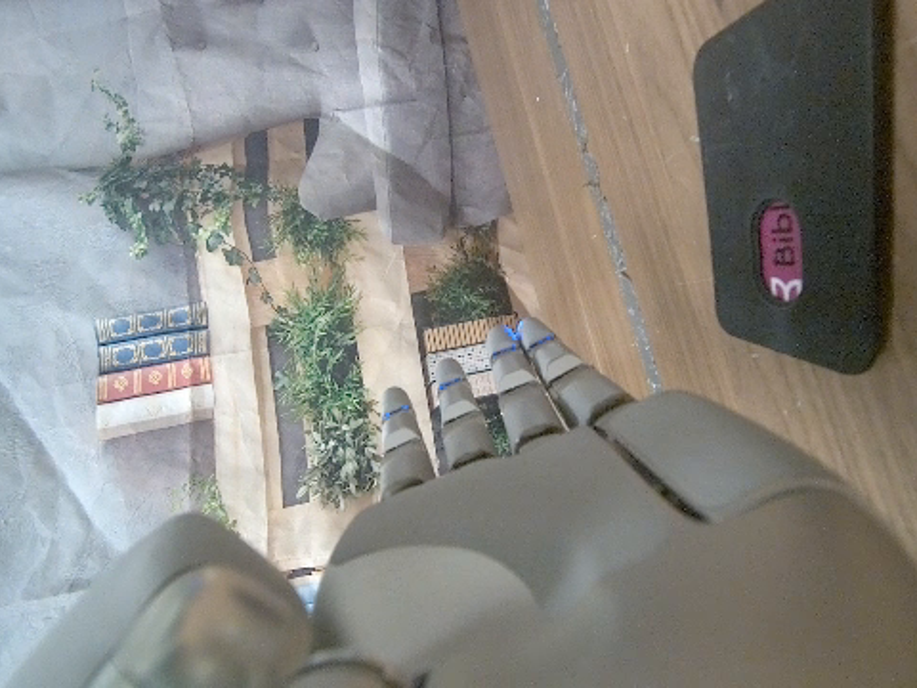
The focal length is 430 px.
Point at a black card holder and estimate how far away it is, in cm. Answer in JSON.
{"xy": [799, 182], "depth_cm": 12.2}
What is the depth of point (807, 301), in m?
0.131
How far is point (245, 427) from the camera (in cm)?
50.8
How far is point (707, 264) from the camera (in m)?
0.182
